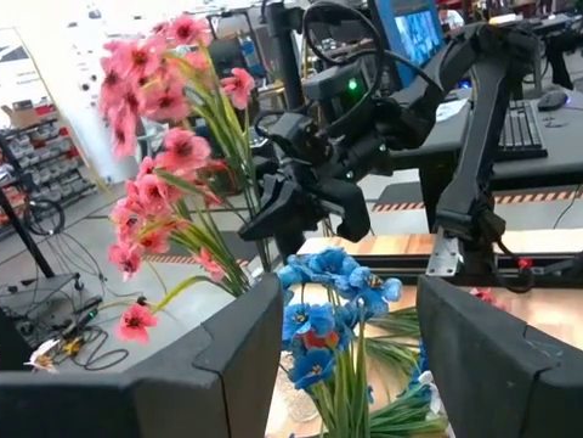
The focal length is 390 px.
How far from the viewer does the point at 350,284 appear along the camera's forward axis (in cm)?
25.5

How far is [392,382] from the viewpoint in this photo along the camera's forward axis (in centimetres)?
51.5

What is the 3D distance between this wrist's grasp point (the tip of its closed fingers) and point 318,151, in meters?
0.317

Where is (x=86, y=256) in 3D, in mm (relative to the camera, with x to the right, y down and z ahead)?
(-1919, 349, 3800)

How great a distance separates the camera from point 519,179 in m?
0.828

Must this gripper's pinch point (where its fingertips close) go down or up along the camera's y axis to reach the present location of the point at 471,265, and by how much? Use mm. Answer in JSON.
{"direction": "down", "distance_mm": 58}

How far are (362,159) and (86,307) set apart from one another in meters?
2.969

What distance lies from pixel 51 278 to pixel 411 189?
300.7 cm

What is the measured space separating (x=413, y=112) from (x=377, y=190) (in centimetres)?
280.7

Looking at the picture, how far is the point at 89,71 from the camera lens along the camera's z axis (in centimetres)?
531.8

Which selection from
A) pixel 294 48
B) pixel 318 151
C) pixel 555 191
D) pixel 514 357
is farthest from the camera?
pixel 294 48

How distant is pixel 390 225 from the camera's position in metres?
2.615

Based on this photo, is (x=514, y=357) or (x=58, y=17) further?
(x=58, y=17)

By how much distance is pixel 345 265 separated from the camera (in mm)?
267

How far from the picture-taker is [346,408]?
266 millimetres

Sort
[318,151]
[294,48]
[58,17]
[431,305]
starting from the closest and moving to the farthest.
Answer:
[431,305] → [318,151] → [294,48] → [58,17]

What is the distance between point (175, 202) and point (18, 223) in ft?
10.878

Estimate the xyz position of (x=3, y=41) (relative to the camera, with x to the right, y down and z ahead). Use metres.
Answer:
(-3.499, -2.149, 4.980)

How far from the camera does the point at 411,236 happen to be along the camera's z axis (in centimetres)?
82.8

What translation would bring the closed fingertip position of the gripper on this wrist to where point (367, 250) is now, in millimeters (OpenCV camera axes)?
(146, 46, 722)

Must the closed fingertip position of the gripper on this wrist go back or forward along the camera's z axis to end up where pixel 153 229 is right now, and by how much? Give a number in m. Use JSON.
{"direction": "forward", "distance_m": 0.251}

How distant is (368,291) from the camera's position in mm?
248

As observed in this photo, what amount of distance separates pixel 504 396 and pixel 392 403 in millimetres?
460

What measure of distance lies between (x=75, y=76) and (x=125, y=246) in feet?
19.479

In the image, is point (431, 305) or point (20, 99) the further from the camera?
point (20, 99)

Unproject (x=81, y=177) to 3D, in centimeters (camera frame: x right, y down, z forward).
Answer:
(-295.4, -59.2, 572.7)

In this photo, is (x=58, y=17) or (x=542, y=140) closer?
(x=542, y=140)
